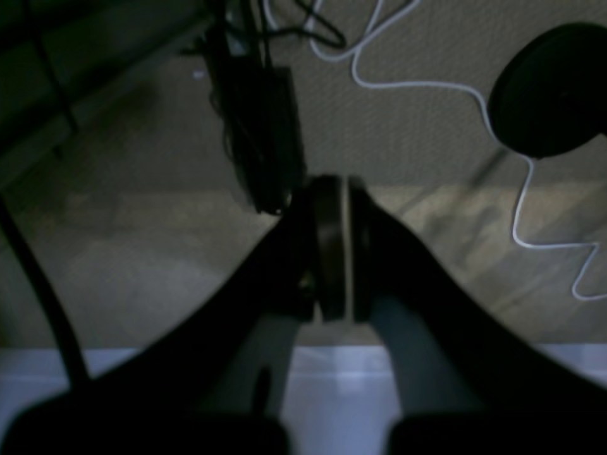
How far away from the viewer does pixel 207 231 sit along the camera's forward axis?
0.747 m

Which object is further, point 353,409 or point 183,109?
point 353,409

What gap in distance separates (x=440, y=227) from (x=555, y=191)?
0.235 m

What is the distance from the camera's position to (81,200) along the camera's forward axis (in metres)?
0.712

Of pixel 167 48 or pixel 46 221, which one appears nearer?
pixel 167 48

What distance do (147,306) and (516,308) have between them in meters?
0.959

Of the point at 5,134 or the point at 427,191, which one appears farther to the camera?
the point at 427,191

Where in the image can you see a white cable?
[518,212]

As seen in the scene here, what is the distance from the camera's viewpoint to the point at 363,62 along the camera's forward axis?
0.521m

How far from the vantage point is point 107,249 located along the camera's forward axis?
79.2 centimetres

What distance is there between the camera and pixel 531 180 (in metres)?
0.626

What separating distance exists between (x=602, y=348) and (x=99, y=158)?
1421mm

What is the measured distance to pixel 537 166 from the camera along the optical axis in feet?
1.996

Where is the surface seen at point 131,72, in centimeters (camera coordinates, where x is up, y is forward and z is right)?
(10.6, 25.2, -11.7)

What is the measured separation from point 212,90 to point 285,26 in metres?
0.147

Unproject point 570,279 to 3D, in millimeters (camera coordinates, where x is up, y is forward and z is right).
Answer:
(-129, 791, 667)

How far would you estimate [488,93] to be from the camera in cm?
53.4

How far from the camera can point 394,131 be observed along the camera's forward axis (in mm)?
586
